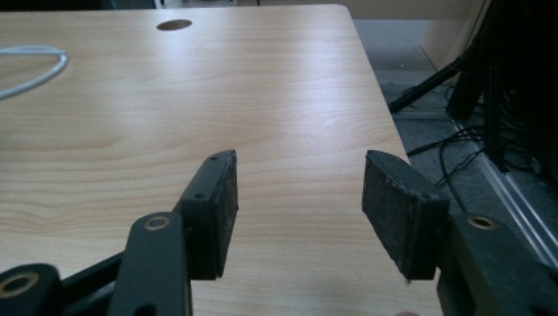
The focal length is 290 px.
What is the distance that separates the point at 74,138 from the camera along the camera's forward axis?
212 millimetres

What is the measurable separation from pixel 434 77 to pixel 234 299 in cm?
135.9

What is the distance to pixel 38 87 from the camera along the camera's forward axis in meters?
0.275

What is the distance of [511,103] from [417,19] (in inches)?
23.36

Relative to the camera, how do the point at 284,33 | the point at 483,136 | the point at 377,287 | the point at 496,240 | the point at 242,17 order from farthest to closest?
the point at 483,136
the point at 242,17
the point at 284,33
the point at 377,287
the point at 496,240

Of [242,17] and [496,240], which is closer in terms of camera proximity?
[496,240]

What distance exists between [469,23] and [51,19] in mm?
1627

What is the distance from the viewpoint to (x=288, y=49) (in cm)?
32.1

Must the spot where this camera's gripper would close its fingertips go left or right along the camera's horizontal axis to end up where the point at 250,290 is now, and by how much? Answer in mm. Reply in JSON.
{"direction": "left", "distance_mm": 21}

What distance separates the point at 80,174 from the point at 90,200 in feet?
0.093

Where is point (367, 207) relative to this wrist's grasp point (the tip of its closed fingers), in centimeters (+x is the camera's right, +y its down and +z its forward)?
(2.2, 1.1, -1.4)

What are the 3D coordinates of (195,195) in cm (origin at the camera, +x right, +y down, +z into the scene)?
(-2.1, 1.0, 7.3)

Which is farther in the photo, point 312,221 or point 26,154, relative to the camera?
point 26,154

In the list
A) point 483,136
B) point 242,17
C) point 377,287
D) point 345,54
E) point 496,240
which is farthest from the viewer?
point 483,136

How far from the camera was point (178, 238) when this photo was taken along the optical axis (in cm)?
6.3

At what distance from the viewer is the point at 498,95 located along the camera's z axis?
108.7 cm

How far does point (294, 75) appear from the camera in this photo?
273 mm

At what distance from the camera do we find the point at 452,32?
151.7cm

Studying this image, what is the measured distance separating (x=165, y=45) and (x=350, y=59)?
0.220 metres

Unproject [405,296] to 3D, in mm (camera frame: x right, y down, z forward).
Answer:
(54, 59, 121)

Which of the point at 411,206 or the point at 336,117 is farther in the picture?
the point at 336,117

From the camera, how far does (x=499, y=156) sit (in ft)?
3.480

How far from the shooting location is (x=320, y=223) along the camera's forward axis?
0.150 m

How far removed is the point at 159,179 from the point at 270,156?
2.80 inches

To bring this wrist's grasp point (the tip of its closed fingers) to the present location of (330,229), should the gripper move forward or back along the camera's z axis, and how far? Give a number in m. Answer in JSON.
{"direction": "forward", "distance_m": 0.035}

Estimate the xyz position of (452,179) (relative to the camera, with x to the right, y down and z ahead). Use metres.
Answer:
(0.641, 0.081, 1.050)

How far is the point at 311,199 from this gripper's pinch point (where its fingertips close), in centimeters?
5.3
